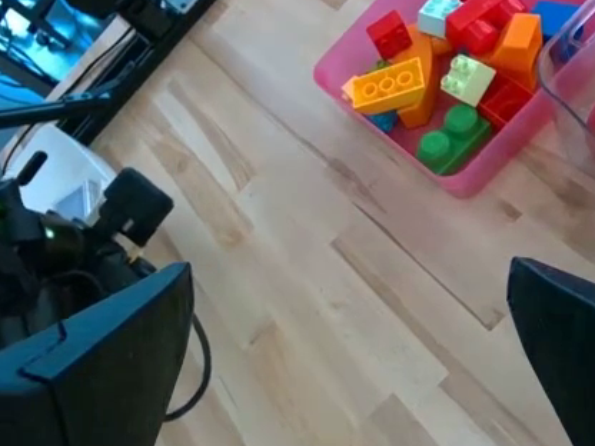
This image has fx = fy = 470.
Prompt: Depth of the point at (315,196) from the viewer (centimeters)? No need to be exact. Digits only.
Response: 47

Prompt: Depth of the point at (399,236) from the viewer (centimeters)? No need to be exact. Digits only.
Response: 41

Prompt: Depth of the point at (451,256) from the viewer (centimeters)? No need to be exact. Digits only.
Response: 38

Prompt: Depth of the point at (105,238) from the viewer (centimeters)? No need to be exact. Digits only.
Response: 44

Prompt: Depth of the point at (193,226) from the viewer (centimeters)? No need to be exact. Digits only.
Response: 54

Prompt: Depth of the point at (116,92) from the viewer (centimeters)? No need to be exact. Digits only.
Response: 67

